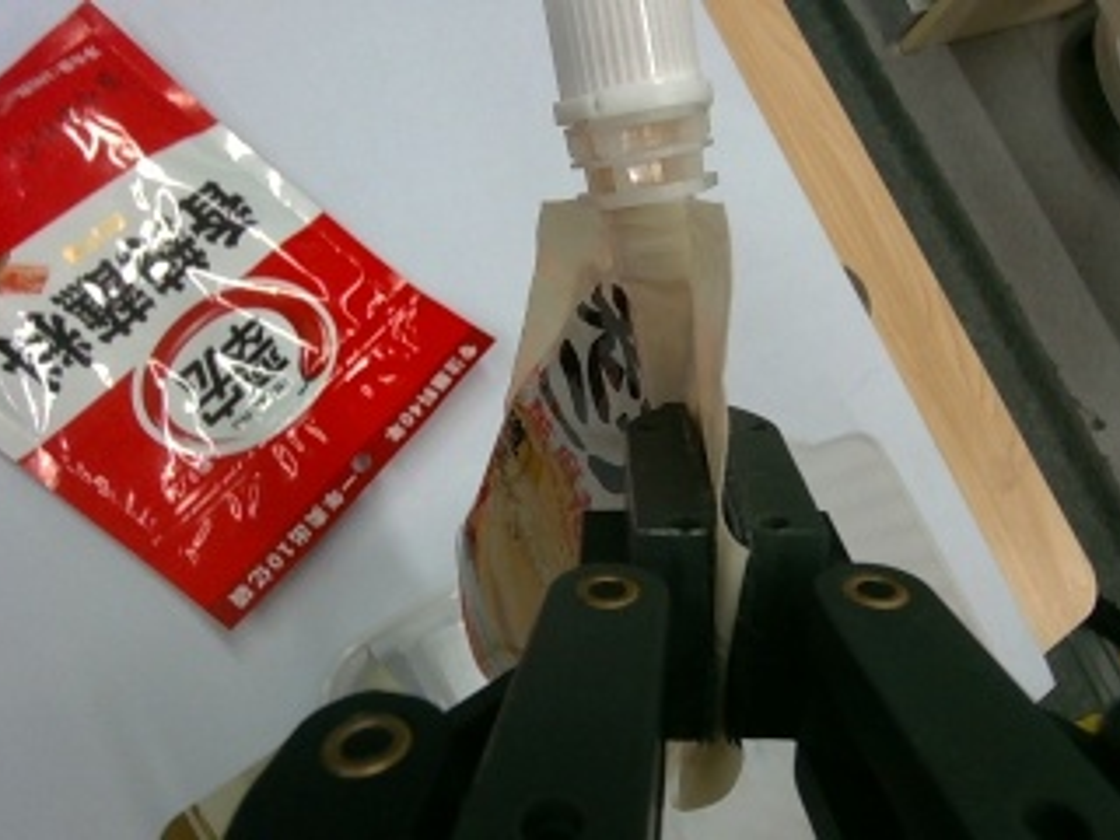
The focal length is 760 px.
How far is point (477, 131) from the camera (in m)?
0.39
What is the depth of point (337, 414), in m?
0.32
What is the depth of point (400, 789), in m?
0.05
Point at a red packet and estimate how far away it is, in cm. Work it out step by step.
Location: (148, 320)
Edge pixels: (15, 461), (265, 163)
Apparent size = √((265 − 15)² + (461 − 163)²) = 389 px
True size ≈ 15.6 cm
Depth = focal length × true size / apparent size = 760 × 15.6 / 389 = 30.5 cm
